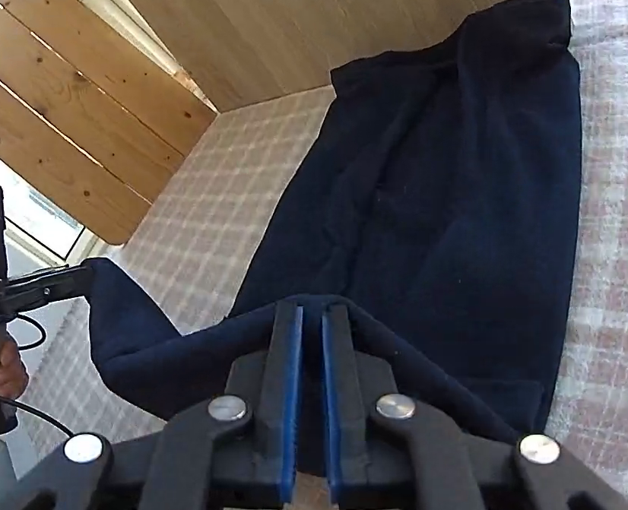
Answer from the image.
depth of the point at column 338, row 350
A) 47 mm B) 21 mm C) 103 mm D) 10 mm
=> C) 103 mm
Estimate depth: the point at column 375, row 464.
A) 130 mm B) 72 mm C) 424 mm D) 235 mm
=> B) 72 mm
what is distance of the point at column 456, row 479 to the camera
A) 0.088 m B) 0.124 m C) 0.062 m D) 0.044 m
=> C) 0.062 m
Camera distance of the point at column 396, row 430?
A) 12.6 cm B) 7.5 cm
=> B) 7.5 cm
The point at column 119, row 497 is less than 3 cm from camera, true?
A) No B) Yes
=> A) No
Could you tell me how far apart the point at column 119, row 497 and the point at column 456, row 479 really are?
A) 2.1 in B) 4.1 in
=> A) 2.1 in
